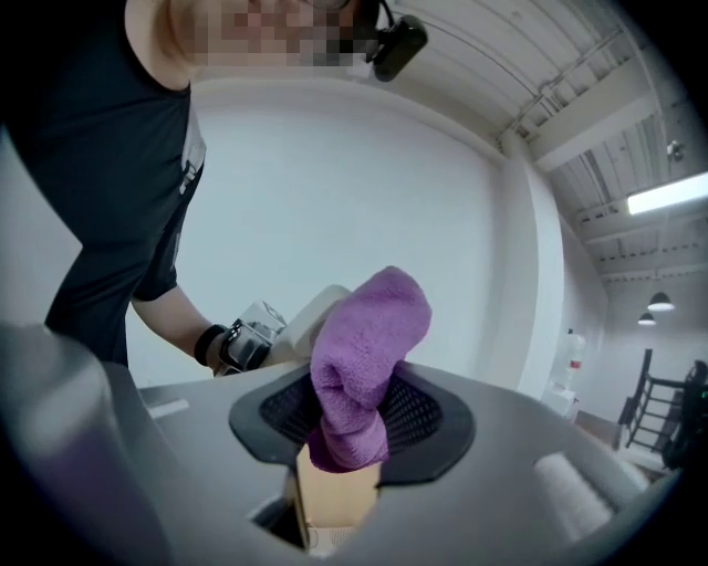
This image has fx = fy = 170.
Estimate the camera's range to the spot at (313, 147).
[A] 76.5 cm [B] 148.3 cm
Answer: [A] 76.5 cm
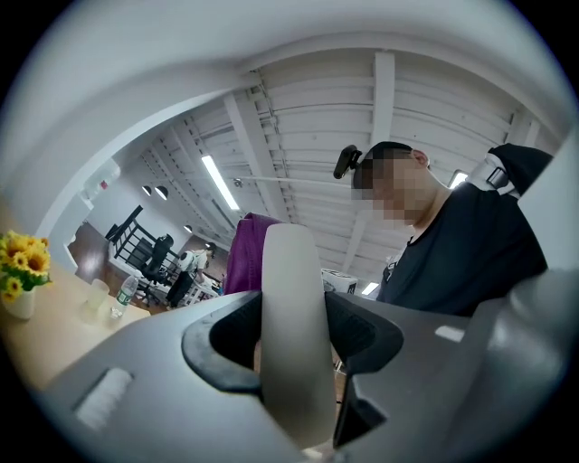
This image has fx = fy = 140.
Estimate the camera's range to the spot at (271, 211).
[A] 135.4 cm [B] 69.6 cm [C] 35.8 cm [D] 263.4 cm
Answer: [D] 263.4 cm
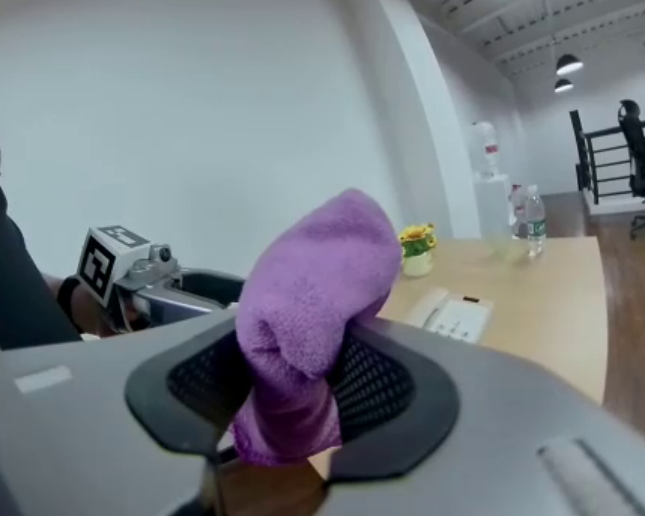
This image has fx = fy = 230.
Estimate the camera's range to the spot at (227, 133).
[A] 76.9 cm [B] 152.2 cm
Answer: [A] 76.9 cm
